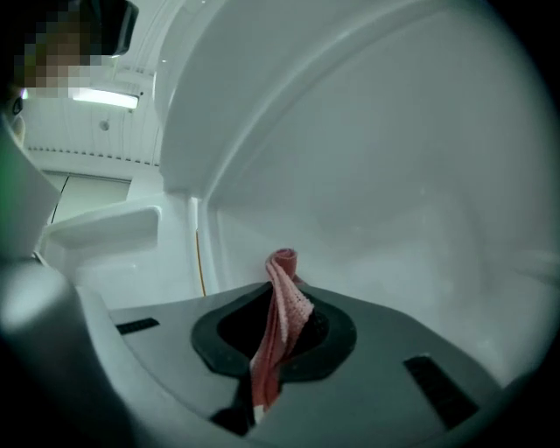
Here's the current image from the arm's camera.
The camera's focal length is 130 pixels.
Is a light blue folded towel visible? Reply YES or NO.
NO.
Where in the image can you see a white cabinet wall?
(394, 220)
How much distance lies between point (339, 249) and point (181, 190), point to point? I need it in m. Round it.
0.21
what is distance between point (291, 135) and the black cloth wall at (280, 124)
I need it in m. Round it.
No black cloth wall visible.
